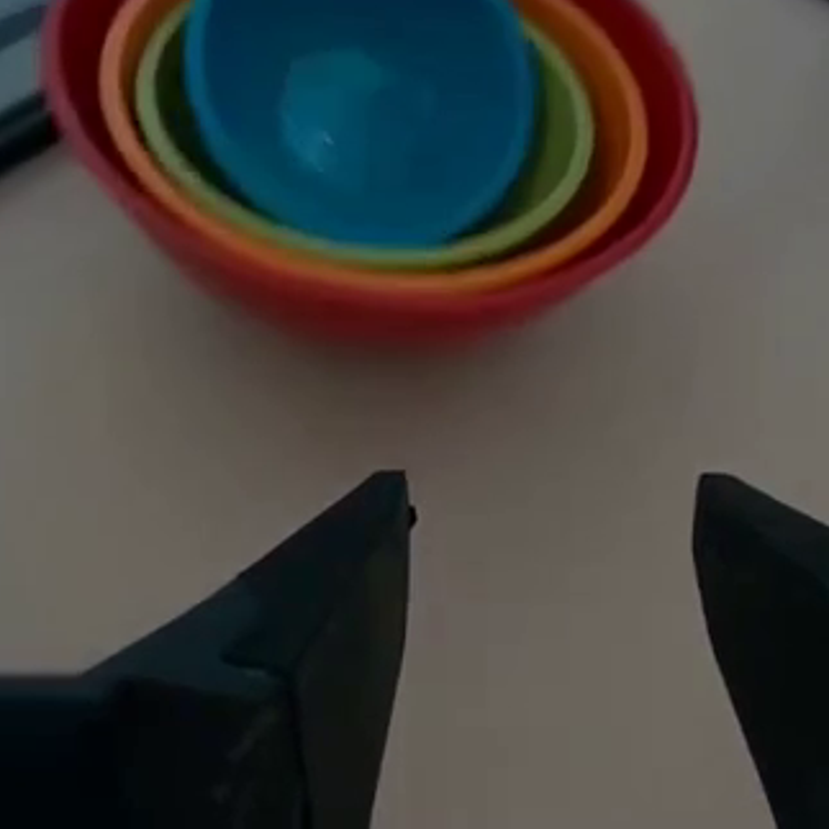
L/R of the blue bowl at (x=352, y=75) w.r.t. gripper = Left
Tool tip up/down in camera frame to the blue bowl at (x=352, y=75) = Up
